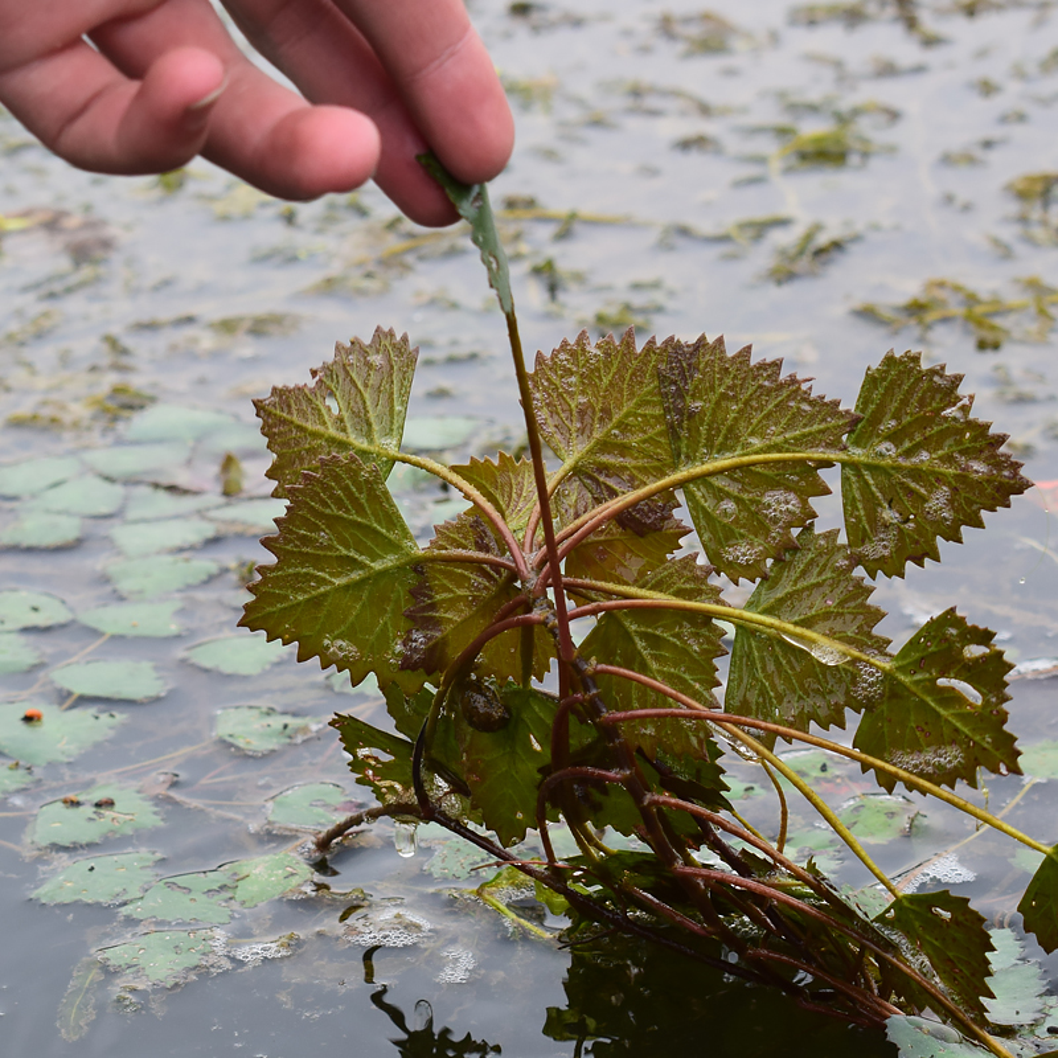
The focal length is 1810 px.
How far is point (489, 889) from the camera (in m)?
0.354
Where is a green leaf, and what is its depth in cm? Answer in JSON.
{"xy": [746, 430], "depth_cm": 30.7}
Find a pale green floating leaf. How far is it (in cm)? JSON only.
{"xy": [93, 817], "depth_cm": 38.0}
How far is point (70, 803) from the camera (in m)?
0.385
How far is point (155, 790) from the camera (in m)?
0.392
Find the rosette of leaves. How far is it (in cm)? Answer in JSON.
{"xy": [659, 630], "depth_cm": 30.5}
